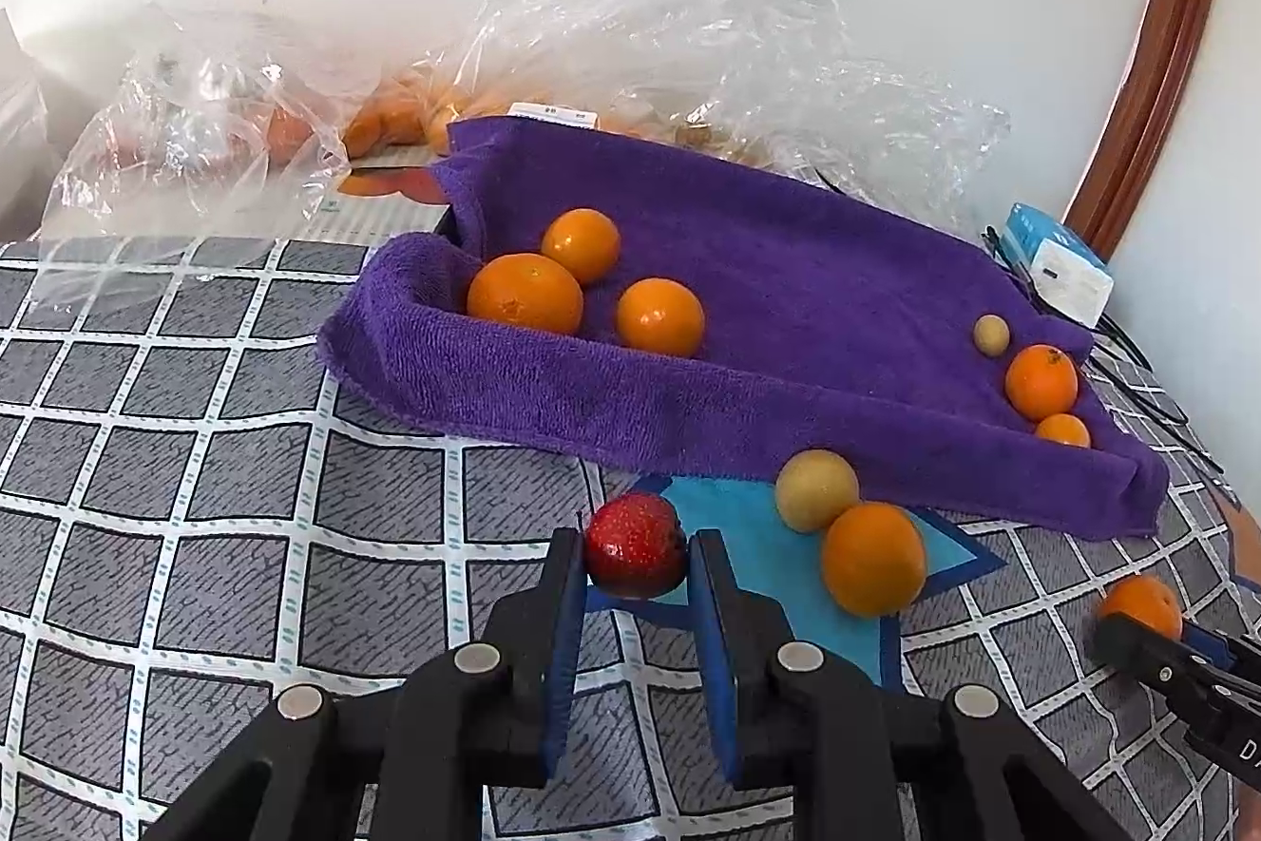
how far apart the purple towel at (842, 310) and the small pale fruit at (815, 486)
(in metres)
0.151 m
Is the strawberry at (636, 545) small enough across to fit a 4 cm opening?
yep
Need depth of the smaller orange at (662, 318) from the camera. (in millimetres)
202 mm
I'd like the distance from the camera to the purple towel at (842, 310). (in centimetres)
29.0 cm
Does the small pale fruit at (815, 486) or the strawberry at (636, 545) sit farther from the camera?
the small pale fruit
